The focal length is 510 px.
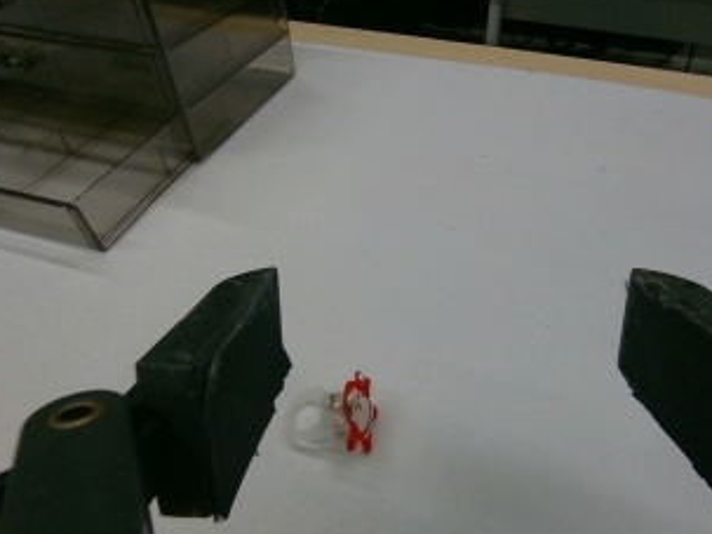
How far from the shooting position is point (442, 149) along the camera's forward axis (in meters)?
0.323

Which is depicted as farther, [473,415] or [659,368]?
[473,415]

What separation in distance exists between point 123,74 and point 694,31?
4.713 ft

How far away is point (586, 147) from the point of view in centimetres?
31.7

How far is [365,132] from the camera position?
0.343 metres

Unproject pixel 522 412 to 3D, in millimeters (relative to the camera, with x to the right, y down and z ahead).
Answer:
(64, 56, 191)

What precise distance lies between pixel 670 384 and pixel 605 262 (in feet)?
0.608

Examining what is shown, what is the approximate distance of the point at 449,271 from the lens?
247 mm

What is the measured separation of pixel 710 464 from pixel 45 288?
0.276 meters

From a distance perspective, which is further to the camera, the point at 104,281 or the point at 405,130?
the point at 405,130

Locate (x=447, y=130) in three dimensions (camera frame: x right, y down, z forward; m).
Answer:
(0.062, -0.092, 0.339)

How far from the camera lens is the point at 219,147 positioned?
34.0 centimetres

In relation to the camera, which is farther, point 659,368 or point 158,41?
point 158,41

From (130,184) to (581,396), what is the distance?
0.822 feet

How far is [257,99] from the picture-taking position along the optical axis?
1.208 feet

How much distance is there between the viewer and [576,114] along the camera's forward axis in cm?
34.6

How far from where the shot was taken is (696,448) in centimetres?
7.0

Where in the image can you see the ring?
(337,417)
